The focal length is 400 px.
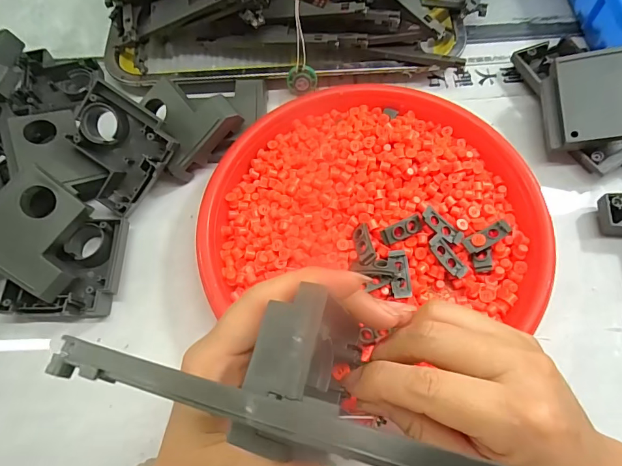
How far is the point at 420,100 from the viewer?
1.114 feet

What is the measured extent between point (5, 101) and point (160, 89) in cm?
15.9

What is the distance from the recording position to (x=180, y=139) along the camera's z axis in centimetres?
33.2

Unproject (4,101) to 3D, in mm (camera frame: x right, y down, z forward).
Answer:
(-285, -123, 367)

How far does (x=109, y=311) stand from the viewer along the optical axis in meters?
0.306

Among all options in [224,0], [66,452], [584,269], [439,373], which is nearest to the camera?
[439,373]

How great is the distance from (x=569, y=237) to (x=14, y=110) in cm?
49.6

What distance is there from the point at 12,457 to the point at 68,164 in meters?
0.218

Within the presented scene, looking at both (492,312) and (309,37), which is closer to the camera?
(492,312)

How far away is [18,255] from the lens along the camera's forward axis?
0.921 ft

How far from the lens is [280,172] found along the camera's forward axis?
0.320 meters

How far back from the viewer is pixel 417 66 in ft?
1.206

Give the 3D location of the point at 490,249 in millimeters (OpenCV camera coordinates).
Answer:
(131, 12, 289)

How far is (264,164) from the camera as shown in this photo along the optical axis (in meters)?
0.329

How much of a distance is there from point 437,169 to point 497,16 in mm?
228

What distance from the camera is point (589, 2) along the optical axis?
0.374 metres

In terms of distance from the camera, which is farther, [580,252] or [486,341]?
[580,252]

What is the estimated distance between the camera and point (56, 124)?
333 millimetres

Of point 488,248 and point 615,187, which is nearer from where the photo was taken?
point 488,248

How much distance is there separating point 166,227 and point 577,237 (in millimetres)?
335

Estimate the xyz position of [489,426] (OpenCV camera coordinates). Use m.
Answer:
(0.065, 0.070, 0.144)

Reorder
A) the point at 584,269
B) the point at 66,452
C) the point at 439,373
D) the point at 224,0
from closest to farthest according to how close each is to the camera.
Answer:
the point at 439,373, the point at 66,452, the point at 584,269, the point at 224,0

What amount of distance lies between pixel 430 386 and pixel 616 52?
1.048ft
